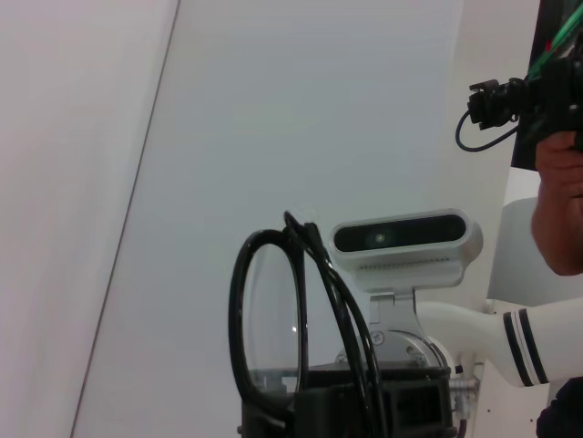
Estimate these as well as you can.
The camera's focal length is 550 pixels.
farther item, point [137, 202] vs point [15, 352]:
point [137, 202]
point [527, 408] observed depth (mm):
1654
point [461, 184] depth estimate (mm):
1847
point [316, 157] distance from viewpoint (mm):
731
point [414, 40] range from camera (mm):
755
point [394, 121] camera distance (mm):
738
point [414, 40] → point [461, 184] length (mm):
1172
